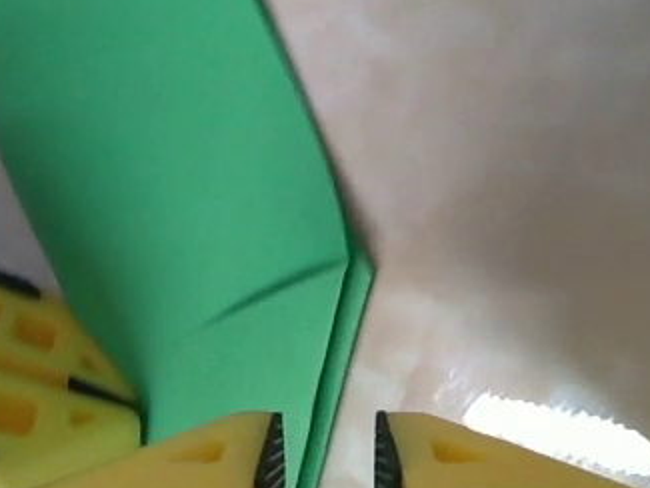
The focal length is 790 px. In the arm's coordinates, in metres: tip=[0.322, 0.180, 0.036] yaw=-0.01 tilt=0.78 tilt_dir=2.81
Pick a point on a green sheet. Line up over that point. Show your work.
Green sheet: pixel (111, 33)
Spot straight below the gripper: (457, 369)
Error right in the picture ≈ -0.077 m
Error up in the picture ≈ 0.043 m
Picture right, in the arm's axes = (cos(yaw), sin(yaw)) = (cos(-0.01), sin(-0.01)) = (1.000, -0.010)
Picture up, in the arm's axes = (-sin(yaw), cos(yaw)) = (0.010, 1.000)
Move = error right · picture right + error up · picture up = -0.077 · (1.000, -0.010) + 0.043 · (0.010, 1.000) = (-0.077, 0.044) m
Target = tip + move = (0.322, 0.180) + (-0.077, 0.044) = (0.245, 0.224) m
Distance to move = √((-0.077)² + 0.044²) = 0.089 m
Lined up to begin with (within 0.02 m)? 0.089 ≥ 0.02, so no
